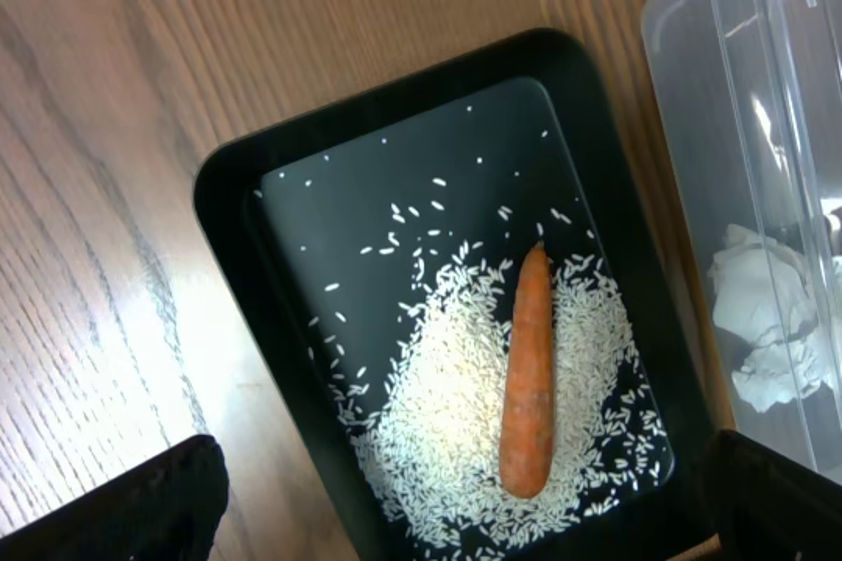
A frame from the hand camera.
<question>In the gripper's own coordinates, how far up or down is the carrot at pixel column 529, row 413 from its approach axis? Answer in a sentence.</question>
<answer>The gripper's vertical error to the carrot at pixel column 529, row 413, expressed in its own frame, is 10 centimetres down.</answer>
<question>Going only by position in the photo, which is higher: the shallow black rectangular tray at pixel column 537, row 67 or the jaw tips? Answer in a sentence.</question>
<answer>In the photo, the shallow black rectangular tray at pixel column 537, row 67 appears higher than the jaw tips.</answer>
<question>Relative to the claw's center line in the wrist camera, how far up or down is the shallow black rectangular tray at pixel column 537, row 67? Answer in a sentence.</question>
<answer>The TCP, moving up or down in the tool frame to center on the shallow black rectangular tray, needs to go 6 centimetres up.</answer>
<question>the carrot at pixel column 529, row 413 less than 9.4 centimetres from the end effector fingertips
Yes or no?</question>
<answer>No.</answer>
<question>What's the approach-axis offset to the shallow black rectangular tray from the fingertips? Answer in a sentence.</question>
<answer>Only counting the approach direction, the shallow black rectangular tray is forward of the fingertip plane by 21 centimetres.</answer>
